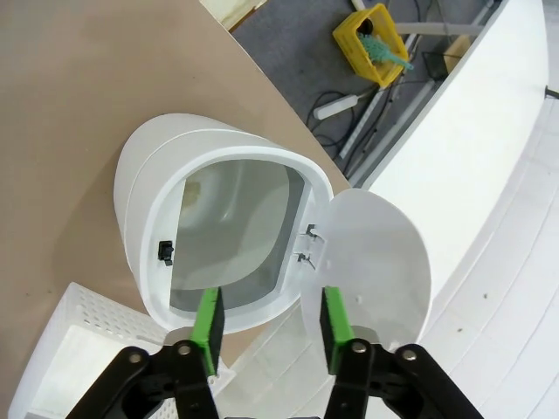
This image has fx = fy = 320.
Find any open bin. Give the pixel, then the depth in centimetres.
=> (x=223, y=236), 32.7 cm
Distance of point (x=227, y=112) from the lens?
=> The camera is 28.8 cm from point (x=227, y=112).
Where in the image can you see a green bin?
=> No green bin in view, so I can't say.
